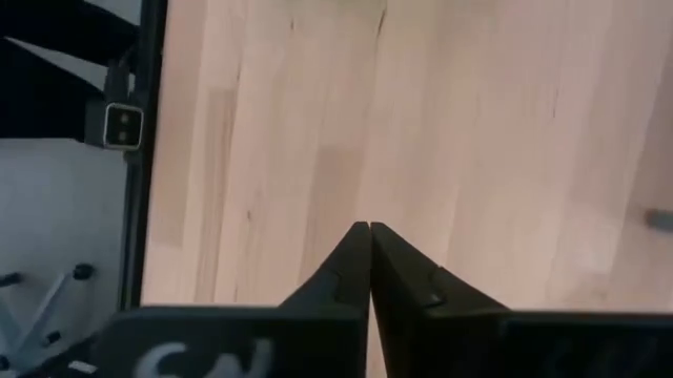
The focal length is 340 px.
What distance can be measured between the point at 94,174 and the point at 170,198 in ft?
3.457

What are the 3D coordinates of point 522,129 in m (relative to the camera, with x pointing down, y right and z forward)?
(-0.055, 0.172, 0.312)

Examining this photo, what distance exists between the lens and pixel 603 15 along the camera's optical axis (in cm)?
29.5

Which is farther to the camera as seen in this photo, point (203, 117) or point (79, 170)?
point (79, 170)

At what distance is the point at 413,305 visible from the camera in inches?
2.57

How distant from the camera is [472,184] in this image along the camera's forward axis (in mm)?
324

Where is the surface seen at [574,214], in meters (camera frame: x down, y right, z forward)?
(0.025, 0.229, 0.322)

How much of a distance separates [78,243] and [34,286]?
26.5 cm

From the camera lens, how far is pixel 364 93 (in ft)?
1.098

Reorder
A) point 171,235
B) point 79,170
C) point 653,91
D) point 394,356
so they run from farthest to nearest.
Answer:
1. point 79,170
2. point 171,235
3. point 653,91
4. point 394,356

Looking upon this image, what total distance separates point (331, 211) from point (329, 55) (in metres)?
0.157

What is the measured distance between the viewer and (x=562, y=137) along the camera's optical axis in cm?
30.8

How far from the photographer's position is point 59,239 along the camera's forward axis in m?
1.247

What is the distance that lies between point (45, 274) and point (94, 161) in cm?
48.0

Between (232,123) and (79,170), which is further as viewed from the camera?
(79,170)

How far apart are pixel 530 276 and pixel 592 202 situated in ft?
0.302

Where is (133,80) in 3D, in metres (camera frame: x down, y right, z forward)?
(-0.120, -0.223, 0.372)

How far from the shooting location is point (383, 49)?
328 millimetres

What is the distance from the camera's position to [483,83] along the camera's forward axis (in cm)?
31.4

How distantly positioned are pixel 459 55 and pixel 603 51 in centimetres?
12.3

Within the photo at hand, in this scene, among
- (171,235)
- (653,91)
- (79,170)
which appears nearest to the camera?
(653,91)

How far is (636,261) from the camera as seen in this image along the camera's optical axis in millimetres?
321

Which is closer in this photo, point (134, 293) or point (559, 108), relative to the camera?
point (559, 108)
